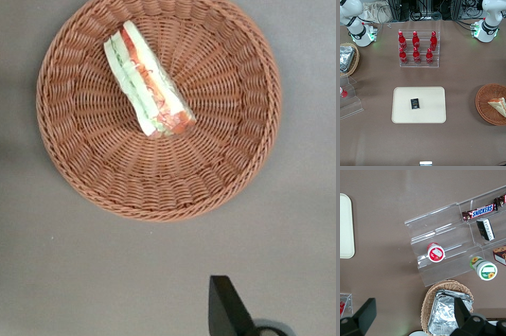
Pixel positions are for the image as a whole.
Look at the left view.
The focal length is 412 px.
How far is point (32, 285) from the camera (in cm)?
59.7
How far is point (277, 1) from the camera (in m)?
0.53
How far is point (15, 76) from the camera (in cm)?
54.5
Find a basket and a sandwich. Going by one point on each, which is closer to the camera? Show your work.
Basket: at (231, 153), depth ≈ 53.5 cm
Sandwich: at (148, 77), depth ≈ 44.3 cm
Compare the depths: 44.3 < 53.5
Closer to the camera: sandwich
